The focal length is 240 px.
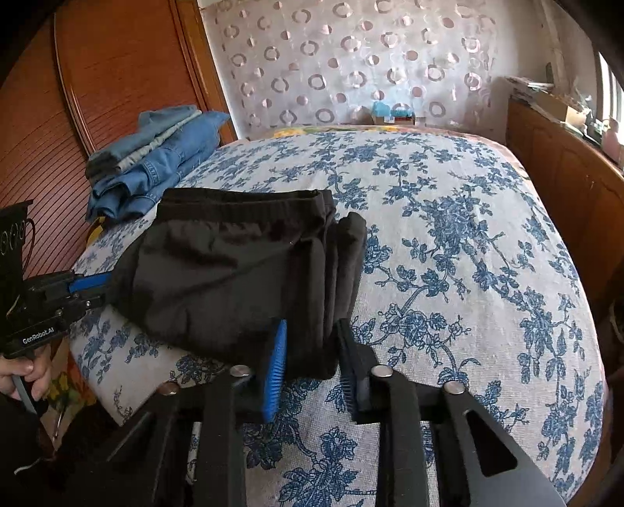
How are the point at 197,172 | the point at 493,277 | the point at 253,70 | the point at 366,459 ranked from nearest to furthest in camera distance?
the point at 366,459 < the point at 493,277 < the point at 197,172 < the point at 253,70

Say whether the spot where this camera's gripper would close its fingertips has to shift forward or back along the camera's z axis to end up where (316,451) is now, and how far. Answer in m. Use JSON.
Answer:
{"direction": "back", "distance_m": 0.033}

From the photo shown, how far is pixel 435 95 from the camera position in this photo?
129.5 cm

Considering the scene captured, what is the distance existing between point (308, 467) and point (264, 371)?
0.07 m

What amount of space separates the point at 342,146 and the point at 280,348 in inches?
12.89

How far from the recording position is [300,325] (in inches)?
4.92

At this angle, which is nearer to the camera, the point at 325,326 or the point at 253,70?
the point at 325,326

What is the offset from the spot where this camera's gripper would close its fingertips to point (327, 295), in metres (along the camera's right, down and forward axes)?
(0.009, -0.022, 0.008)

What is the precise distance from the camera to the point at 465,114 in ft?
4.22

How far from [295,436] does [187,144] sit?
17.10 inches

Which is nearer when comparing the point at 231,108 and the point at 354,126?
the point at 354,126

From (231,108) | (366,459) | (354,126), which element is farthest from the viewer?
(231,108)

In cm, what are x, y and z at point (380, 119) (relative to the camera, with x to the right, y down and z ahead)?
(50.6, -107.9, 145.4)

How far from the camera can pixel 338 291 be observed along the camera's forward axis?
0.14 metres

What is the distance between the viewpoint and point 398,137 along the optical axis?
33.5 centimetres

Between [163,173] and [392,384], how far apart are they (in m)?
0.40

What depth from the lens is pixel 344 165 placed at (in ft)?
0.93

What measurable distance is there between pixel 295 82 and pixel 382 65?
0.71m

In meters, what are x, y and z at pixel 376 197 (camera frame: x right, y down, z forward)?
(0.066, -0.071, 0.227)

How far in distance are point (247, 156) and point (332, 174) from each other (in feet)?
0.60

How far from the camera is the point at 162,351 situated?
153mm

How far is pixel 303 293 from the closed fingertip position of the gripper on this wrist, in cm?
2.5

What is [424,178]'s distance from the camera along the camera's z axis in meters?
0.24

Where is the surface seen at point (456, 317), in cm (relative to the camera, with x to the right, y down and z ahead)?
(9.0, 2.9, 12.8)

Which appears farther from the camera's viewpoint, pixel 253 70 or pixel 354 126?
pixel 253 70

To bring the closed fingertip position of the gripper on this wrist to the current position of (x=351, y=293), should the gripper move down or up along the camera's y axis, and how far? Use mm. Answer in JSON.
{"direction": "up", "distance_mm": 22}

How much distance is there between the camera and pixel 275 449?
0.325 feet
